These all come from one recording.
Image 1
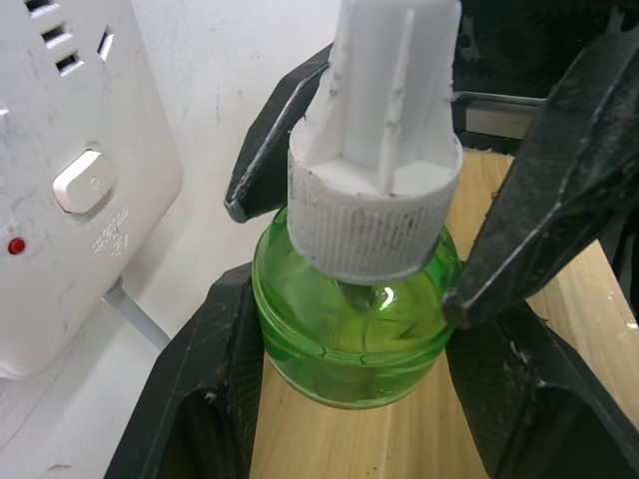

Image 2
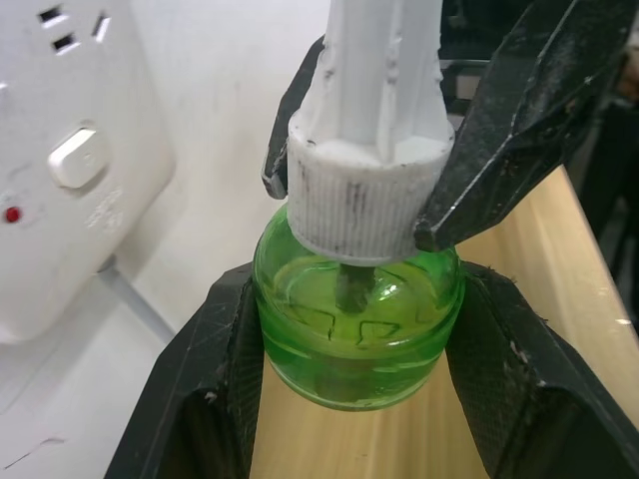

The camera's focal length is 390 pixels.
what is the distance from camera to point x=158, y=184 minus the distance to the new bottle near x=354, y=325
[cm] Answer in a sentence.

The front-to-back separation from the new bottle near x=354, y=325 back to point x=158, y=184 is 8.2 cm.

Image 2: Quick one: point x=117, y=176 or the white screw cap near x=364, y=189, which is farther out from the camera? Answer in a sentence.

Of the white screw cap near x=364, y=189 and point x=117, y=176, the more remote from the camera is point x=117, y=176.

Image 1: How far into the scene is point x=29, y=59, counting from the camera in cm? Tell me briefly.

Looking through the camera, point x=29, y=59 is about 8.8 cm away.

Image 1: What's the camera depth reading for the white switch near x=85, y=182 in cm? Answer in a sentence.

Along the camera's viewing axis, the white switch near x=85, y=182 is 10.6 cm out.

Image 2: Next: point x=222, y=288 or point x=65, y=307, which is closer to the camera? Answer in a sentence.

Between point x=65, y=307 and point x=222, y=288, the nearer to the camera turns out to be point x=222, y=288.

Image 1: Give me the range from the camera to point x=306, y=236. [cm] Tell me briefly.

The camera is separated from point x=306, y=236 by 6.1 cm.

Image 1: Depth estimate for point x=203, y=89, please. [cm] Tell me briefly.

The camera depth at point x=203, y=89 is 21.0 cm.

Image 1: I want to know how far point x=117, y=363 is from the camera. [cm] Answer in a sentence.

From where the picture was taken, point x=117, y=363 is about 17.6 cm away.

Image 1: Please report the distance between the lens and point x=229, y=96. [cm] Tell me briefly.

The distance from the camera to point x=229, y=96 is 23.6 cm.

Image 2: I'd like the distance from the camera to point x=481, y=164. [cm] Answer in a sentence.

From where the picture was taken, point x=481, y=164 is about 6.1 cm away.

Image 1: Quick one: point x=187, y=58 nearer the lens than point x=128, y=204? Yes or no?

No.

